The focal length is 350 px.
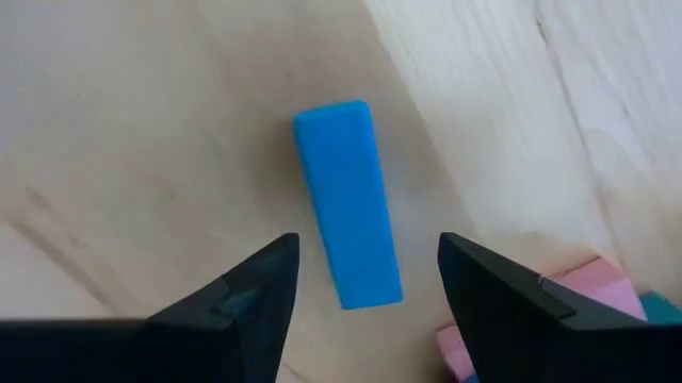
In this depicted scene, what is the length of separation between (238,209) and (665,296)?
0.19 m

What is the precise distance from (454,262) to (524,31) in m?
0.08

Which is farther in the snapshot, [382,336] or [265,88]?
[382,336]

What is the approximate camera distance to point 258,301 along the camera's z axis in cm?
6.6

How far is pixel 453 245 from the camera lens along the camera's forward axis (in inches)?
3.97

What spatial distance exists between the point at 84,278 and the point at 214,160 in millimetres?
87

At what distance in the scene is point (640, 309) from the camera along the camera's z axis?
13.5 cm

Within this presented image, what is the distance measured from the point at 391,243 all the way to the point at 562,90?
0.264ft

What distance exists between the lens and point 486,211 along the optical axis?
138mm

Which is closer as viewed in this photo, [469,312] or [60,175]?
[469,312]

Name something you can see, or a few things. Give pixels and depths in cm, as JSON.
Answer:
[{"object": "blue block", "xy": [348, 202], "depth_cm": 11.5}]

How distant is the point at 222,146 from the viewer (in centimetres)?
12.9

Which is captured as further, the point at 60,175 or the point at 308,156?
the point at 60,175

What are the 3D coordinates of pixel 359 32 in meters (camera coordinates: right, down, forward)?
(0.007, -0.052, 0.114)

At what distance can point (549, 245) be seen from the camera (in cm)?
14.3

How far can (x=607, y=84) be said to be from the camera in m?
0.12

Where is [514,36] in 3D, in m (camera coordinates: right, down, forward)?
(0.058, -0.051, 0.114)

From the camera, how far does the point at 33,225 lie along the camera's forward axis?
0.472ft
